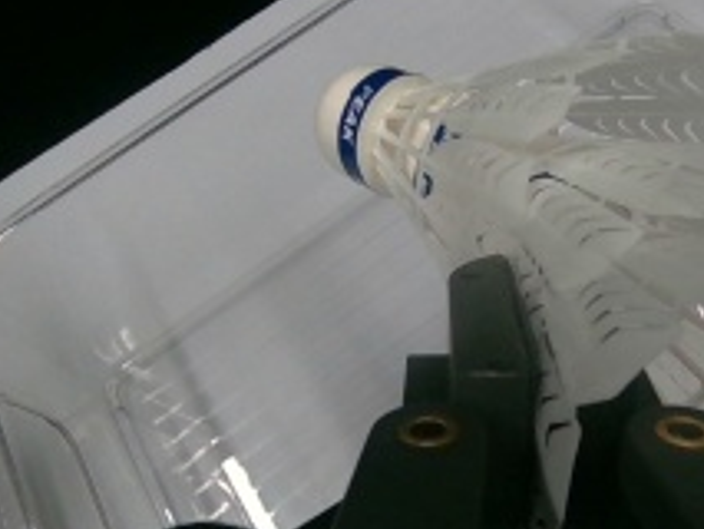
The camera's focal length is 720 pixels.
### The point at (x=233, y=461) closer than 100mm to the lens? Yes or no?
No.

### Which one is less deep in the scene, the point at (x=4, y=487) or the point at (x=127, y=117)? Use a full sentence.
Between the point at (x=127, y=117) and the point at (x=4, y=487), the nearer to the camera turns out to be the point at (x=4, y=487).

### Depth estimate for the point at (x=332, y=431), please. Use a full sentence.
Relative to the camera, the point at (x=332, y=431) sits at a depth of 231mm.

### Check whether the distance from the camera to the point at (x=51, y=147) exceeds 900mm. Yes or no?
No.

### How much farther off is the point at (x=226, y=332) than the point at (x=530, y=338)? Use a full sentence.
The depth gap between the point at (x=530, y=338) and the farther point at (x=226, y=332) is 178mm.

### Distance, the point at (x=530, y=338) to the point at (x=4, y=487)? Use a full sentence.
The straight-line distance between the point at (x=530, y=338) and the point at (x=4, y=487) is 138mm.

